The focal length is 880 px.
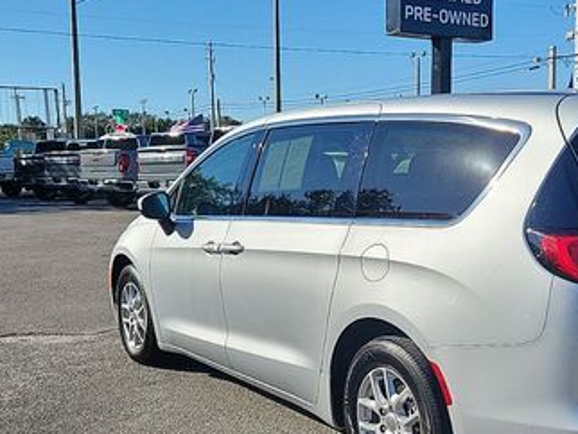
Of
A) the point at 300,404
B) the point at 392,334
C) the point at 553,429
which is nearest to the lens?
the point at 553,429

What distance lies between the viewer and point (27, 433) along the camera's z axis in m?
4.94

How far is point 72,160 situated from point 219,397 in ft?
77.1

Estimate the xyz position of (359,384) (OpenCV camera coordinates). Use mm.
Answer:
(317, 755, 3890)

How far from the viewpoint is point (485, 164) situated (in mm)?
3483

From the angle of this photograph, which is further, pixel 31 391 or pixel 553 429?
pixel 31 391

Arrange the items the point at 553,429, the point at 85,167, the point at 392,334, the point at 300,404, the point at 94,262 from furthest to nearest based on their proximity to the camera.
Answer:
1. the point at 85,167
2. the point at 94,262
3. the point at 300,404
4. the point at 392,334
5. the point at 553,429

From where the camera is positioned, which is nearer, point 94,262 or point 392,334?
point 392,334

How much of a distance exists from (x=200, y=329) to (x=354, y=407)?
5.33ft

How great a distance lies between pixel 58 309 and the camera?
28.7 ft

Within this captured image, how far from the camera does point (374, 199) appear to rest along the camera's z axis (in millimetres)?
4030

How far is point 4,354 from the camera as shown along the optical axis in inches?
270

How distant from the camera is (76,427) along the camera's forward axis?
4992 mm

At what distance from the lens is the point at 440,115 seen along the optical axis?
12.6 feet

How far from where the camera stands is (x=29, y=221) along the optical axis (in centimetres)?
2118

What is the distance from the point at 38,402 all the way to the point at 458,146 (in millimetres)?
3259

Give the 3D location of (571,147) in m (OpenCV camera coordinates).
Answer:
(1.06, -0.26, 3.21)

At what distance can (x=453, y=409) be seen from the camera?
338 cm

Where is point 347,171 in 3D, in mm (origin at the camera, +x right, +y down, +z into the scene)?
(286, -222, 4288)

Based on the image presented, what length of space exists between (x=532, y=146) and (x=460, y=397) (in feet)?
3.33

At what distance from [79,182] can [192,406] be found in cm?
2277

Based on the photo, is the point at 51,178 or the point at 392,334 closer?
the point at 392,334

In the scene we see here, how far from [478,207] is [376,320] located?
73 cm
